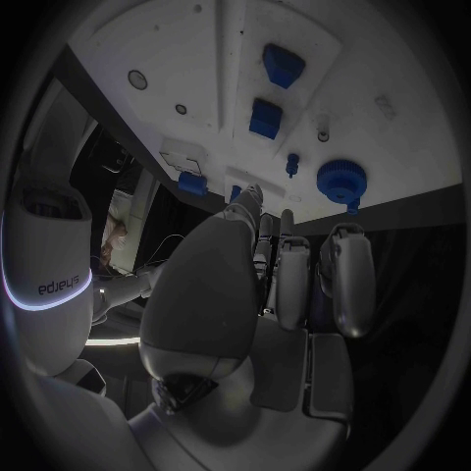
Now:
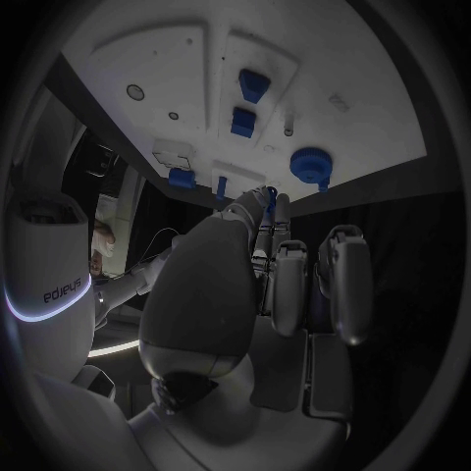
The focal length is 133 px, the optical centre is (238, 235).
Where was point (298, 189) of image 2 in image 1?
[322, 208]
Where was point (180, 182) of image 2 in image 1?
[190, 187]
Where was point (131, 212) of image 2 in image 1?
[145, 211]
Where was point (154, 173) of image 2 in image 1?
[165, 175]
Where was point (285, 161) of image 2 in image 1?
[311, 174]
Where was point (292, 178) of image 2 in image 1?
[318, 195]
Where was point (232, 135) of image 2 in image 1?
[250, 137]
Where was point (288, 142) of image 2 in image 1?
[319, 151]
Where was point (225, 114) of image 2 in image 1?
[242, 107]
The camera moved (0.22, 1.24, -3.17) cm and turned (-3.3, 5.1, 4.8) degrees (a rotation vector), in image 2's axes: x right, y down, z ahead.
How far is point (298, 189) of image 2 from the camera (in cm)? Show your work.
Same point in image 1: (322, 208)
Lens distortion: too large to triangulate
Estimated depth ≈ 25.8 cm
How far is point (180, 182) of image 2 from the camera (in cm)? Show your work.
Same point in image 1: (190, 187)
Lens distortion: too large to triangulate
Estimated depth ≈ 28.3 cm
